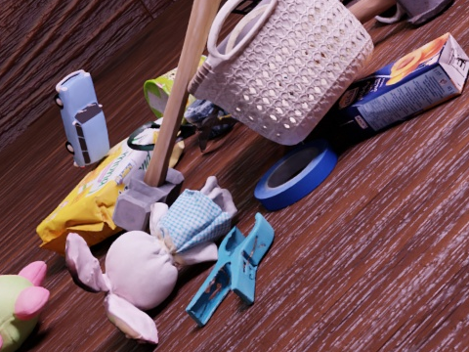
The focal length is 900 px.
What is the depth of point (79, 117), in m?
1.30
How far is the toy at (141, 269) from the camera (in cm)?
90.9
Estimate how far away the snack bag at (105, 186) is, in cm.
128.8
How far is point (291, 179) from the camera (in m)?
0.91
